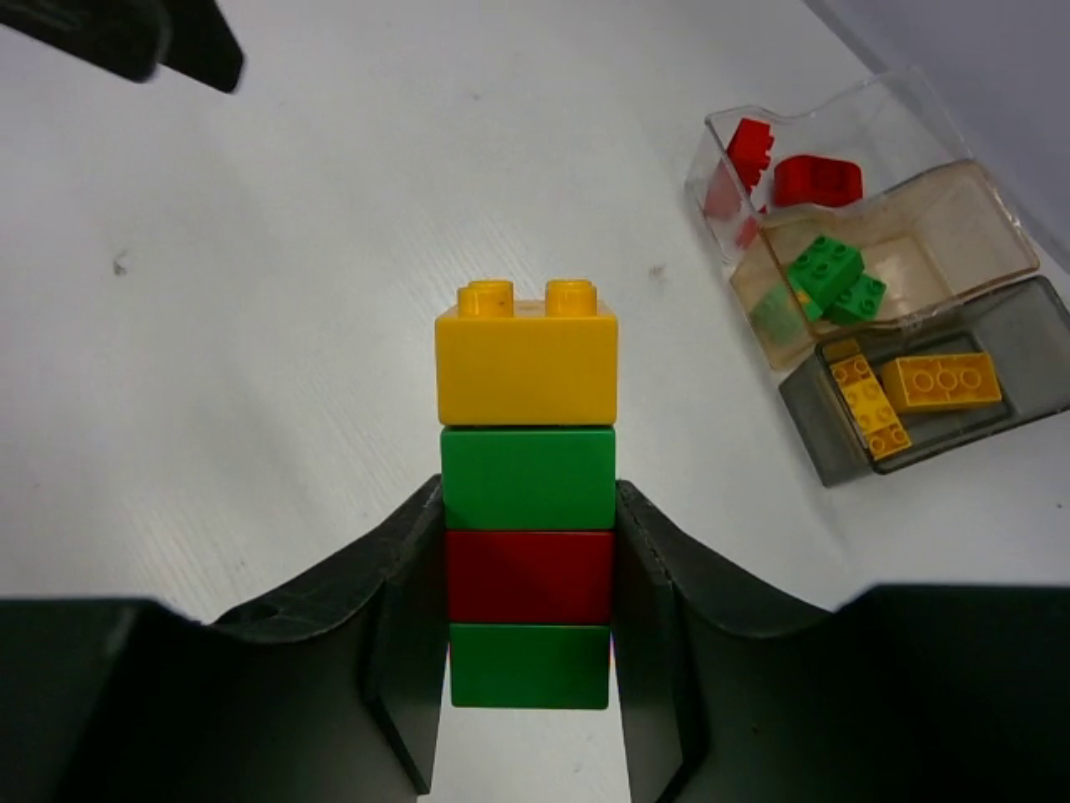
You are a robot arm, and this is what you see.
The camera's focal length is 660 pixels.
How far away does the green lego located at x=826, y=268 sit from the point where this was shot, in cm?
It's 41.1 cm away.

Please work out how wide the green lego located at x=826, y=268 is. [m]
0.037 m or so.

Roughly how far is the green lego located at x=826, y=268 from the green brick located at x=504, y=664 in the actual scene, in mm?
Roughly 366 mm in a straight line.

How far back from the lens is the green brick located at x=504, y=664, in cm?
Maybe 12.8 cm.

